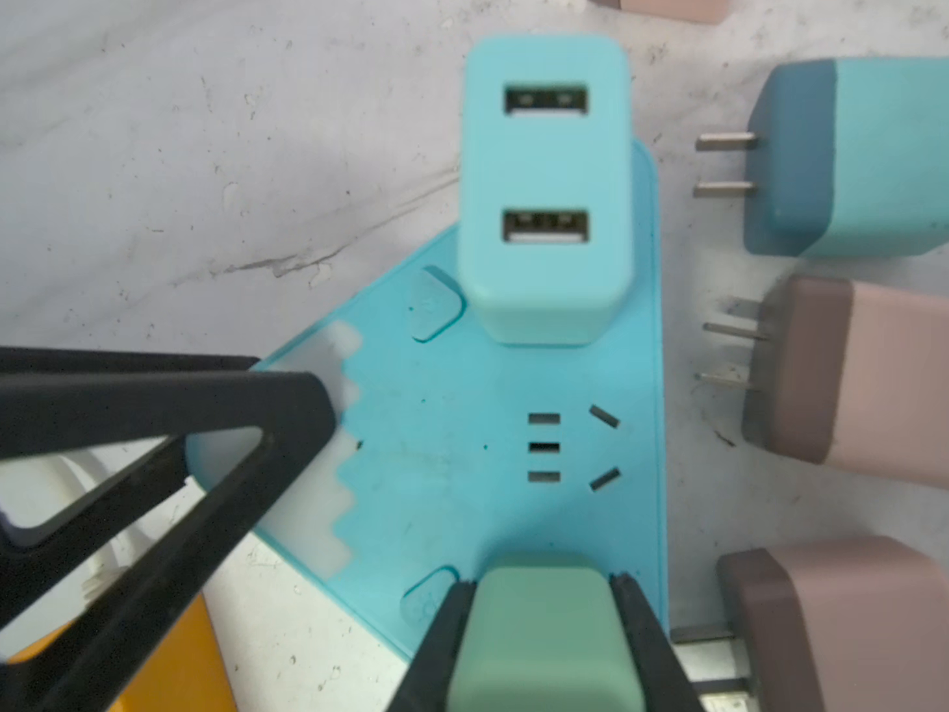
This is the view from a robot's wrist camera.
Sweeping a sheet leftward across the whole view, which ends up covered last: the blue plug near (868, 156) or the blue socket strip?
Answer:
The blue socket strip
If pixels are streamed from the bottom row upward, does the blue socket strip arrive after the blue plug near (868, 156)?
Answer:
No
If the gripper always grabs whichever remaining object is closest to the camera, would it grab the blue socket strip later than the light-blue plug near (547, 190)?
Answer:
Yes
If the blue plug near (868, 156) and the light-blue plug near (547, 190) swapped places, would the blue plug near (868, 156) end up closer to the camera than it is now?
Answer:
Yes
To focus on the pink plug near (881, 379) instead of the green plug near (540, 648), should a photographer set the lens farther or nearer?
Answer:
Farther
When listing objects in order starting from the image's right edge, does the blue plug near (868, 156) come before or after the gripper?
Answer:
Before
